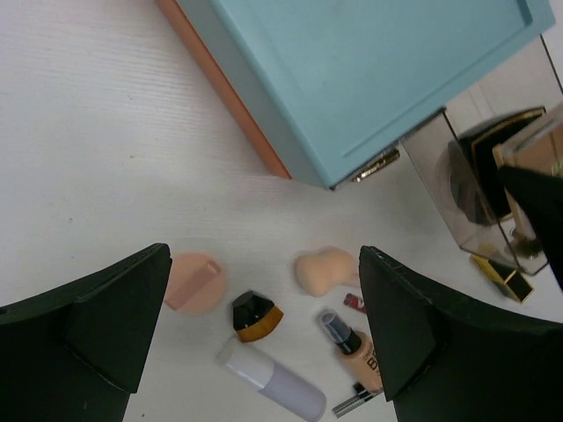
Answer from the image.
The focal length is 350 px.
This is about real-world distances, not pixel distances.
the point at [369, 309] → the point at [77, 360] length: 9.8 centimeters
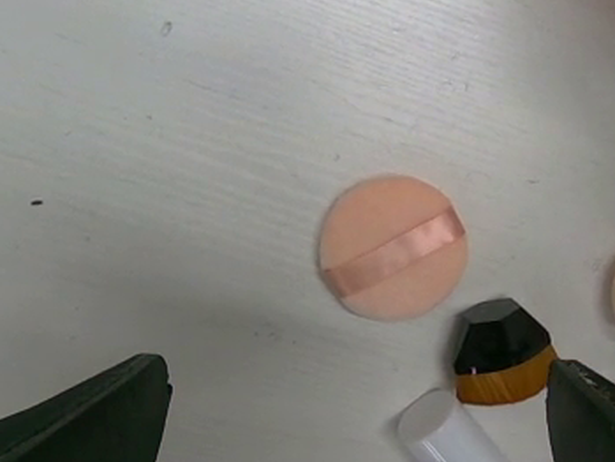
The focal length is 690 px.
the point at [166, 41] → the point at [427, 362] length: 16.5 centimeters
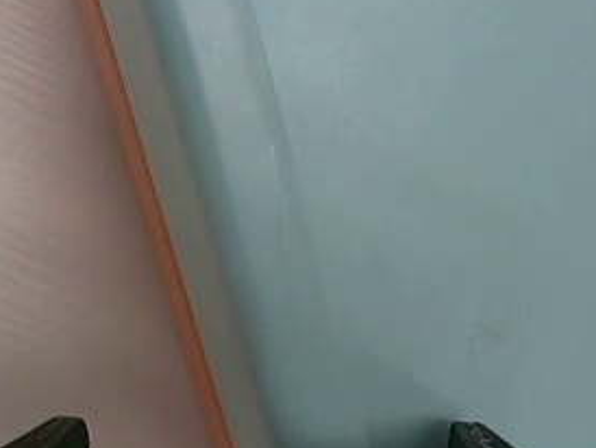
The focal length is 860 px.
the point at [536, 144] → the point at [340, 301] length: 4.2 centimeters
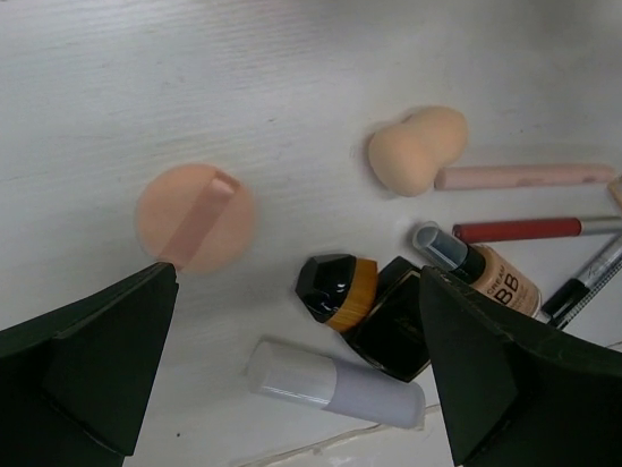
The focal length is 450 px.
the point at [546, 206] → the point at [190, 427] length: 27.4 centimeters
